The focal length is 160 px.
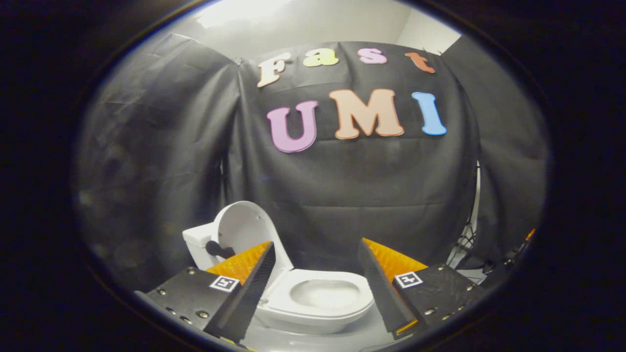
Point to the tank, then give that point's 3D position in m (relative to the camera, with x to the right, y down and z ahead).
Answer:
[197, 243], at (-0.335, 0.196, 0.326)

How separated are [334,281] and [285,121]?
969 mm

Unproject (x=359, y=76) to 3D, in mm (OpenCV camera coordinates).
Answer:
(252, -728, 737)

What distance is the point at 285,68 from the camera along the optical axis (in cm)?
85.2

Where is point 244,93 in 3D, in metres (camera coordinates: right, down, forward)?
(-0.518, -0.724, 0.889)

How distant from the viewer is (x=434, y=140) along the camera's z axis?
666 millimetres

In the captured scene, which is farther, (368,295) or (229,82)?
(229,82)

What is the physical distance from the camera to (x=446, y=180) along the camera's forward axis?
648mm

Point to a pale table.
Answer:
(313, 340)

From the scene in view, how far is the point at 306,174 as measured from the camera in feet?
2.803

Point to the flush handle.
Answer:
(219, 250)

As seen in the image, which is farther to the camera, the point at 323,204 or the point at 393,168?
the point at 323,204

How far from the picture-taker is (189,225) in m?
0.559

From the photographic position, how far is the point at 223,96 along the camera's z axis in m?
0.767

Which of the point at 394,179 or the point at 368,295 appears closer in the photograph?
the point at 368,295

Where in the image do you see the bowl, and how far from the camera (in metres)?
(320,298), 0.481 metres

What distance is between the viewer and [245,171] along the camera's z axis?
913 mm

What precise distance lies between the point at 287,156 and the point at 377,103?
0.604m

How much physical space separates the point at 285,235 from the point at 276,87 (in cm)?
109.4

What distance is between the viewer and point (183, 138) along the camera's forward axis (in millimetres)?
567

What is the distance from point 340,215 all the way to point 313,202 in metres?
0.162
